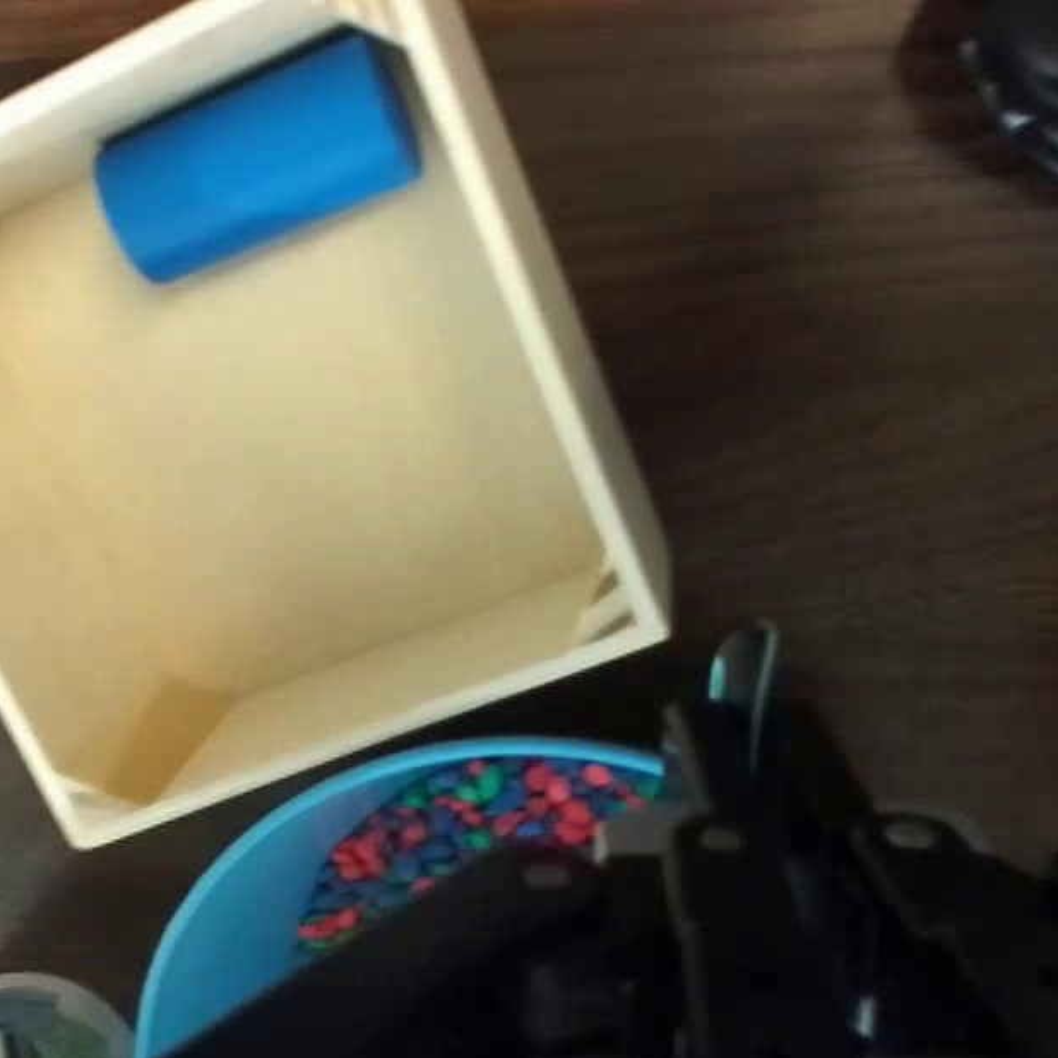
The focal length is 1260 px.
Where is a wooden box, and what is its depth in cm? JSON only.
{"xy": [254, 481], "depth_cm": 31.3}
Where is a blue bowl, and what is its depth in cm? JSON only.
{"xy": [223, 956], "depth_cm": 32.3}
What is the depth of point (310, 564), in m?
0.319
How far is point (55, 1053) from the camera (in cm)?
33.8
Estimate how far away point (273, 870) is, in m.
0.320
